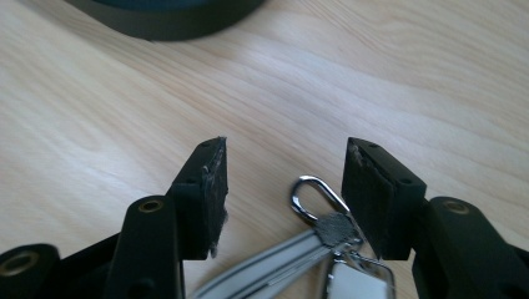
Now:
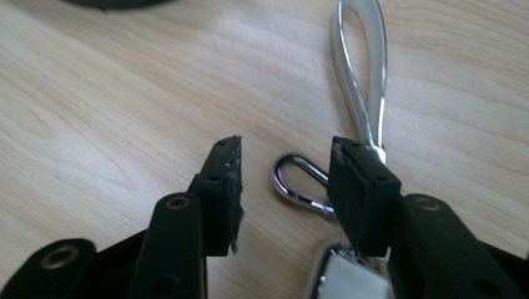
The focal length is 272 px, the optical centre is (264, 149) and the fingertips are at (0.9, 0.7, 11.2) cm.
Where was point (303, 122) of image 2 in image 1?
[324, 149]
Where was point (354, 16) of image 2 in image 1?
[371, 58]
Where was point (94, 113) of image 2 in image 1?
[137, 132]
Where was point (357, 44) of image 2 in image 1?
[372, 82]
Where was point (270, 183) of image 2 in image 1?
[290, 201]
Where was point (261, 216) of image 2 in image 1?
[284, 231]
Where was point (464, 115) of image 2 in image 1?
[463, 149]
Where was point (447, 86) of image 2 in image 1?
[448, 123]
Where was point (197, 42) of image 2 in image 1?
[232, 73]
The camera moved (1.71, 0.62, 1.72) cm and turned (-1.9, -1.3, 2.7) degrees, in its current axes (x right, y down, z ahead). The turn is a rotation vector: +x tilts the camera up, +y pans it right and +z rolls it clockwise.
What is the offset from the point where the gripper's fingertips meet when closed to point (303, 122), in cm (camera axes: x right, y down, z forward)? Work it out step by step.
Match in image 1: (324, 149)
Lens distortion: small
With the camera's turn undone = (324, 149) rotated by (1.9, 1.3, -2.7) degrees = (330, 137)
Shift in x = 330 - 303 = 27 px
Pixels from centre = 330 - 264 = 66 px
Depth = (focal length * move right - pixels from centre * move ahead) / shift = (272 * 1.71 - 66 * 1.72) / 27 = (465.12 - 113.52) / 27 = 351.6 / 27 = 13.0 cm
Right of the camera = (x - centre x) * depth / focal length = (303 - 264) * 13.0 / 272 = 1.9 cm
Down from the camera = (y - centre y) * depth / focal length = (122 - 149) * 13.0 / 272 = -1.3 cm
From the fingertips = (right, down, depth) - fingertips = (1.9, -1.3, 13.0) - (0.9, 0.7, 11.2) = (1.0, -2.0, 1.8) cm
If I closed now, would that point be between the fingertips? no
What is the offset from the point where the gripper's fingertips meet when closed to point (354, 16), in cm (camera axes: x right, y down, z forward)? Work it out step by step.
Match in image 1: (371, 58)
Lens distortion: small
With the camera's turn undone = (371, 58) rotated by (1.9, 1.3, -2.7) degrees = (375, 42)
Shift in y = 42 - 16 = 26 px
Pixels from centre = 42 - 149 = -107 px
Depth = (focal length * move down - pixels from centre * move ahead) / shift = (272 * 0.62 - (-107) * 1.72) / 26 = (168.64 - (-184.04)) / 26 = 352.68 / 26 = 13.6 cm
Right of the camera = (x - centre x) * depth / focal length = (354 - 264) * 13.6 / 272 = 4.5 cm
Down from the camera = (y - centre y) * depth / focal length = (16 - 149) * 13.6 / 272 = -6.6 cm
From the fingertips = (right, down, depth) - fingertips = (4.5, -6.6, 13.6) - (0.9, 0.7, 11.2) = (3.6, -7.3, 2.4) cm
If I closed now, would that point be between the fingertips? no
